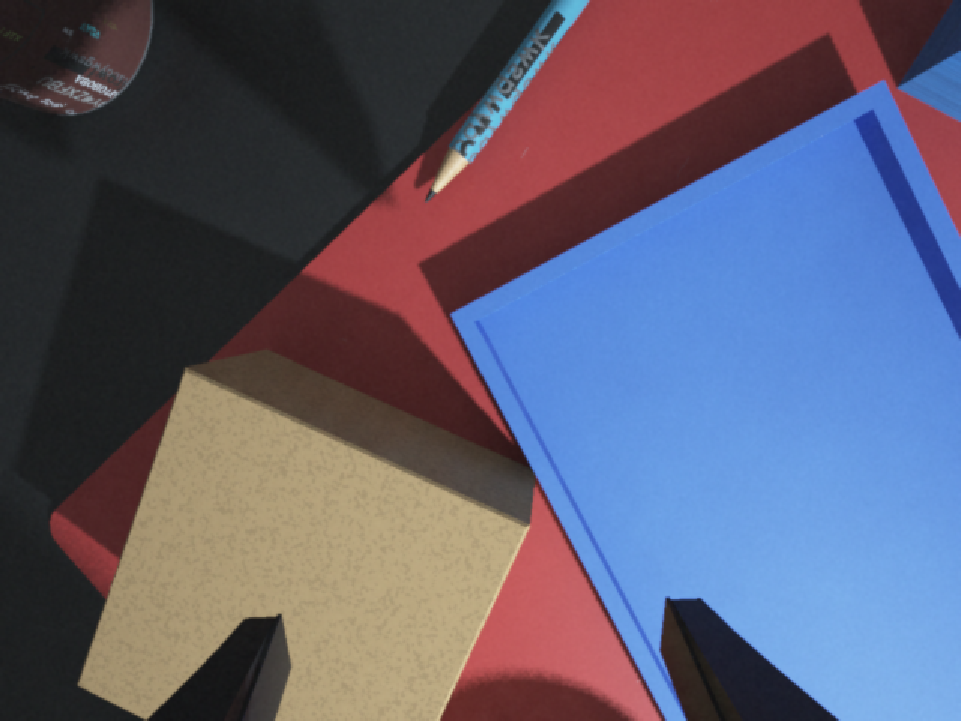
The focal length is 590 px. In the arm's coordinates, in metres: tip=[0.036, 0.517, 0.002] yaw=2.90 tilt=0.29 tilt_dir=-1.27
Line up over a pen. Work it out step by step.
Pen: pixel (506, 89)
Where the gripper would land: (497, 540)
Gap right in the image ≈ 0.003 m
Gap up in the image ≈ 0.122 m
Image right, in the arm's axes = (cos(yaw), sin(yaw)) = (cos(2.90), sin(2.90)) = (-0.971, 0.239)
Image up, in the arm's axes = (-sin(yaw), cos(yaw)) = (-0.239, -0.971)
Move = gap right × image right + gap up × image up = 0.003 × (-0.971, 0.239) + 0.122 × (-0.239, -0.971) = (-0.032, -0.118) m
New position = tip + move = (0.036, 0.517) + (-0.032, -0.118) = (0.004, 0.399) m
Distance to move = √((-0.032)² + (-0.118)²) = 0.122 m
Lined up before moving (within 0.02 m)? 0.122 ≥ 0.02, so no
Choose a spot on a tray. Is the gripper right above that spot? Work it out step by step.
Tray: pixel (762, 412)
Where the gripper would land: (497, 540)
Gap right in the image ≈ 0.079 m
Gap up in the image ≈ 0.024 m
Image right, in the arm's axes = (cos(yaw), sin(yaw)) = (cos(2.90), sin(2.90)) = (-0.971, 0.239)
Image up, in the arm's axes = (-sin(yaw), cos(yaw)) = (-0.239, -0.971)
Move = gap right × image right + gap up × image up = 0.079 × (-0.971, 0.239) + 0.024 × (-0.239, -0.971) = (-0.082, -0.004) m
New position = tip + move = (0.036, 0.517) + (-0.082, -0.004) = (-0.046, 0.513) m
Distance to move = √((-0.082)² + (-0.004)²) = 0.082 m
Lined up (within 0.02 m)? 0.082 ≥ 0.02, so no
